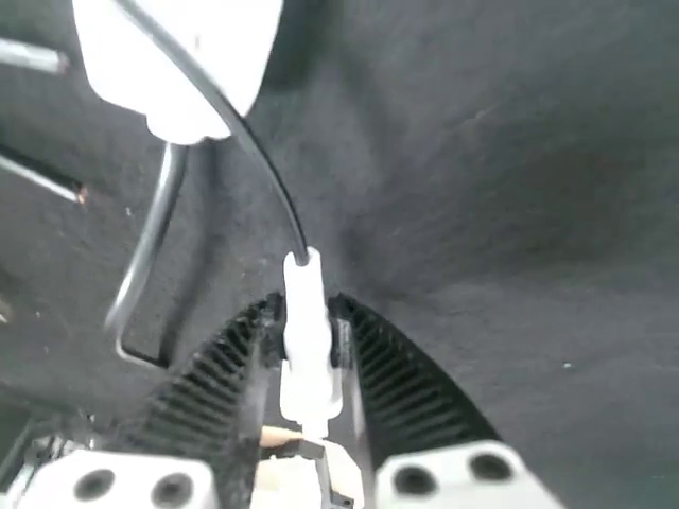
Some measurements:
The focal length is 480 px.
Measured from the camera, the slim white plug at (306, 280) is 0.117 m away.
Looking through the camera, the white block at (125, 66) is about 0.084 m away.
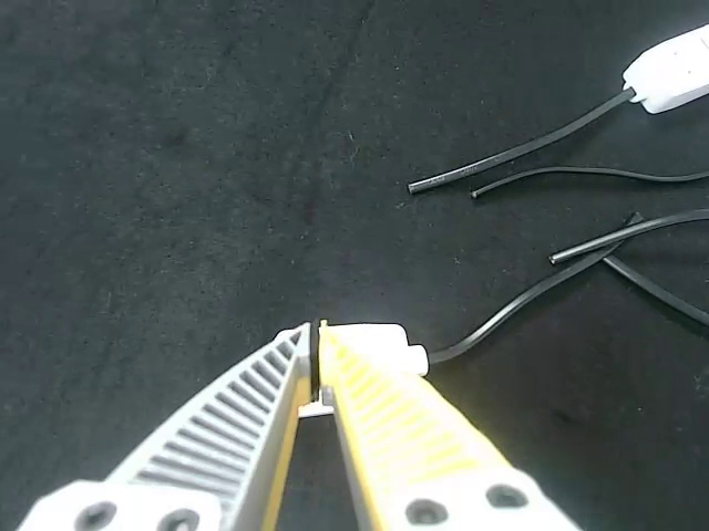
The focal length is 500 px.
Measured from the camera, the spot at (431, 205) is 0.220 m away.
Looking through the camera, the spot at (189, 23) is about 0.233 m away.
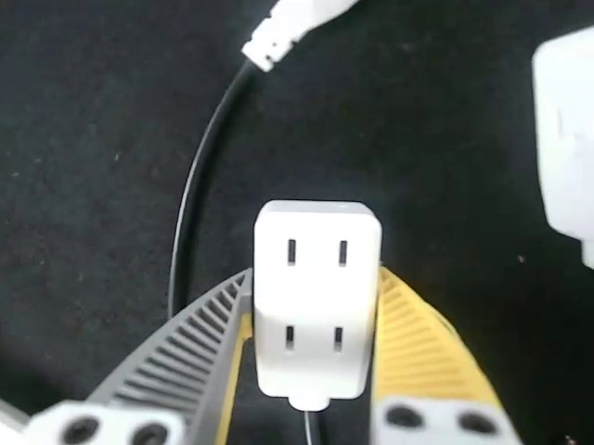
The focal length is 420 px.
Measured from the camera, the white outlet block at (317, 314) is 0.110 m away.
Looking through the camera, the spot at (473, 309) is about 0.129 m away.
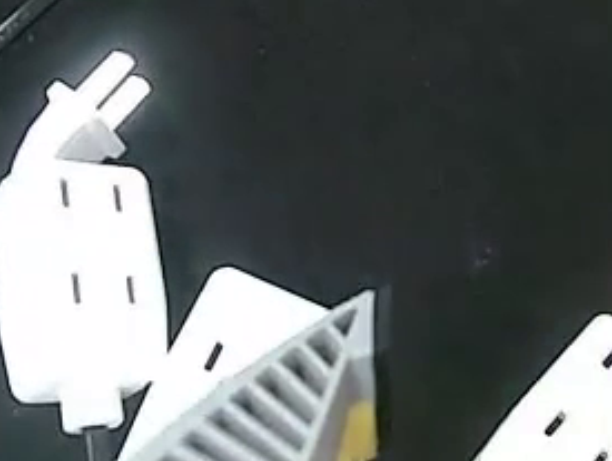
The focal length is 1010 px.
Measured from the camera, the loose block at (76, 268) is 0.216 m away.
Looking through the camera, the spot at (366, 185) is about 0.257 m away.
